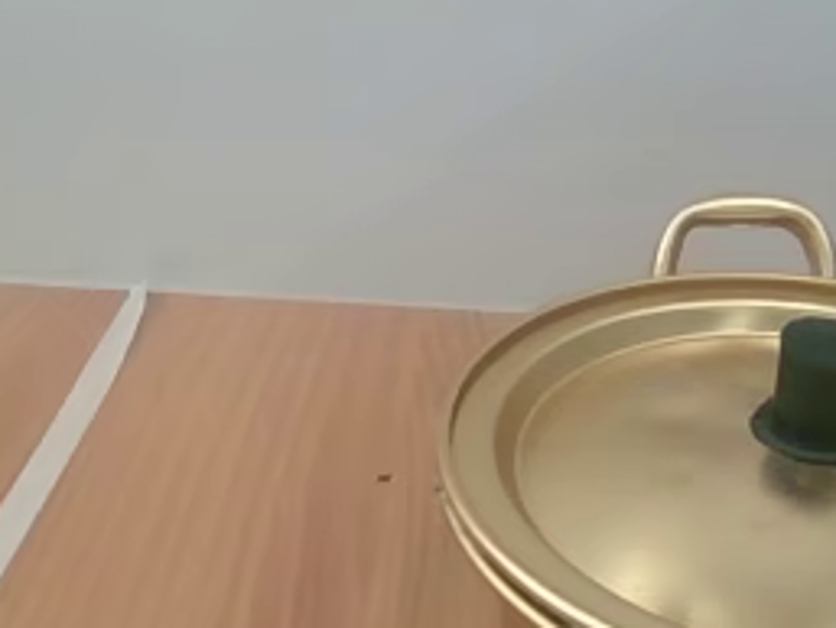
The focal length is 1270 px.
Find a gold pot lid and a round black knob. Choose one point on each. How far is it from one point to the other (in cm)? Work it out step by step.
Gold pot lid: pixel (648, 470), depth ≈ 27.6 cm
Round black knob: pixel (831, 362), depth ≈ 26.9 cm
Gap in the image plane ≈ 4.4 cm
Depth gap = 27.6 − 26.9 = 0.7 cm
Distance = √(gap in the image plane² + depth gap²) = √(4.4² + 0.7²) = 4.5 cm
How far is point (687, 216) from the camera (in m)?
0.360
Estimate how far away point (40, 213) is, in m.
0.475
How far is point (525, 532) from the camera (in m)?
0.262
